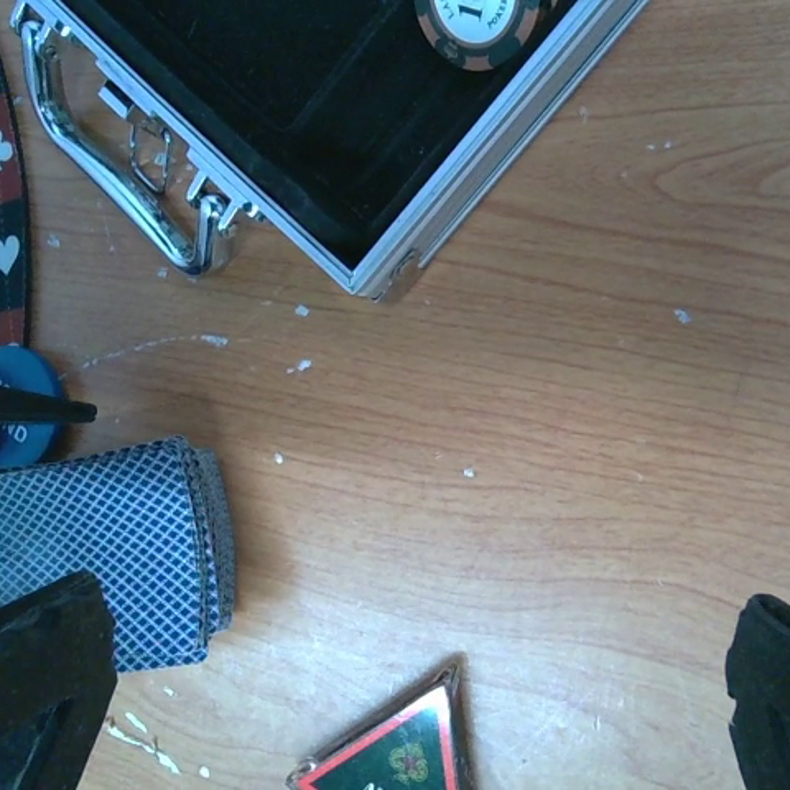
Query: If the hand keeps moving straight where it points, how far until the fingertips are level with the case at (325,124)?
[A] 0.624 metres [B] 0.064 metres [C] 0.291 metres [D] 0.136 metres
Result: D
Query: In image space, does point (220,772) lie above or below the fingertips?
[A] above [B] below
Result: B
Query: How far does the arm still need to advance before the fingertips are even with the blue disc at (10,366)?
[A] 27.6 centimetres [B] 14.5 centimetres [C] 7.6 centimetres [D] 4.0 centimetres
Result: B
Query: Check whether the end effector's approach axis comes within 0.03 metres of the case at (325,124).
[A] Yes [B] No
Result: B
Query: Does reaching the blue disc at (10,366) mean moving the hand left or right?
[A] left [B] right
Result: A
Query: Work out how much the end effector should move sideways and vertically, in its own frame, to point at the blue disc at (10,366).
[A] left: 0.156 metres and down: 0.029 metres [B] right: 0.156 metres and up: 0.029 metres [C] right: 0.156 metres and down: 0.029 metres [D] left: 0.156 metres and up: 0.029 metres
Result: A
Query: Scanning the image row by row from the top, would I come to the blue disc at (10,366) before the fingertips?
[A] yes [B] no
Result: A
